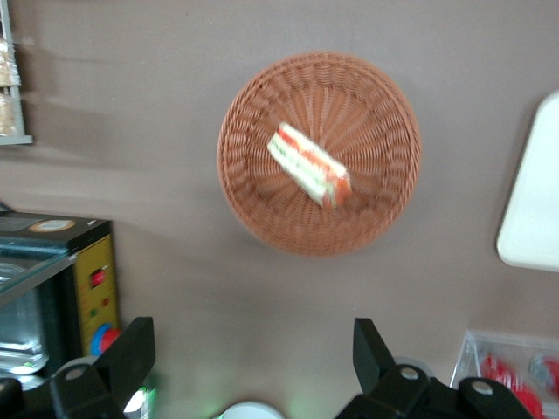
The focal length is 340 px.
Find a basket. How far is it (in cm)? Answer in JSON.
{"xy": [367, 114], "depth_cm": 50.6}
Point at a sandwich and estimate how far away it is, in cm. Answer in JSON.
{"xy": [307, 165], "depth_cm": 44.3}
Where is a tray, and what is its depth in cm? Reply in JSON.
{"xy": [534, 201], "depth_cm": 52.8}
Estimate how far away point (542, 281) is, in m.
0.564
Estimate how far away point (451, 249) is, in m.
0.562
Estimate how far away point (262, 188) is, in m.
0.546
